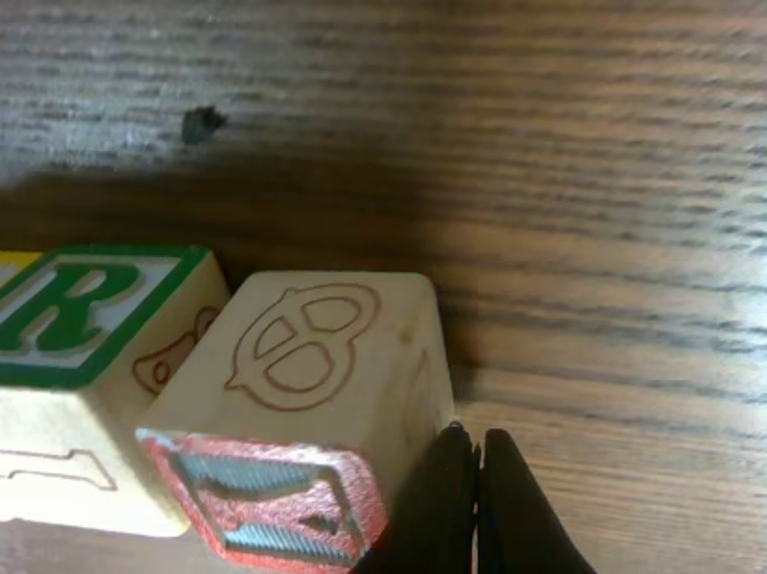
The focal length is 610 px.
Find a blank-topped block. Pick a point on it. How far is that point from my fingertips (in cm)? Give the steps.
Where the fingertips would meet: at (471, 459), depth ≈ 9.5 cm
Blank-topped block: at (297, 416), depth ≈ 6.9 cm
Forward = object depth - fingertip depth = 6.9 - 9.5 = -2.6 cm
Right of the fingertips ≈ -2.0 cm
Down from the fingertips ≈ -1.4 cm
Distance = sqrt(forward^2 + right^2 + down^2) = sqrt((-2.6)^2 + (-2.0)^2 + (-1.4)^2) = 3.6 cm
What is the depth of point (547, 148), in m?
0.074
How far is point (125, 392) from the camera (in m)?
0.075
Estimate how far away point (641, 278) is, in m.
0.082
